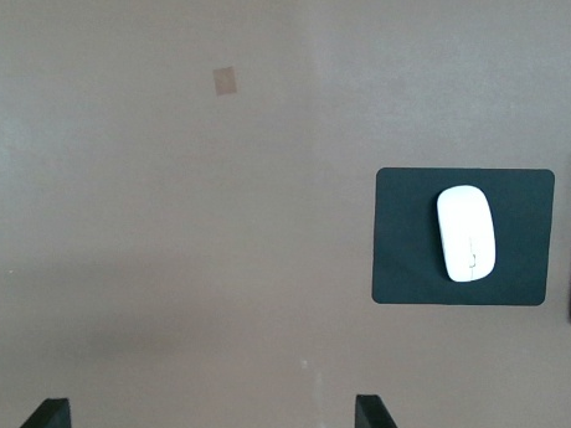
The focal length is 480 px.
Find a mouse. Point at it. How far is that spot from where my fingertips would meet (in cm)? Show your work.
Where the fingertips would meet: pixel (215, 405), depth ≈ 16.4 cm
Mouse: pixel (467, 235), depth ≈ 54.2 cm
Ahead = object depth − fingertip depth = 54.2 − 16.4 = 37.8 cm
Right of the fingertips ≈ 26.1 cm
Down from the fingertips ≈ -4.9 cm
Straight-line distance = √(ahead² + right² + down²) = √(37.8² + 26.1² + (-4.9)²) = 46.2 cm
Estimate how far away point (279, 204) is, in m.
0.570
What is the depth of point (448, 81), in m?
0.548
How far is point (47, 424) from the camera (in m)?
0.133
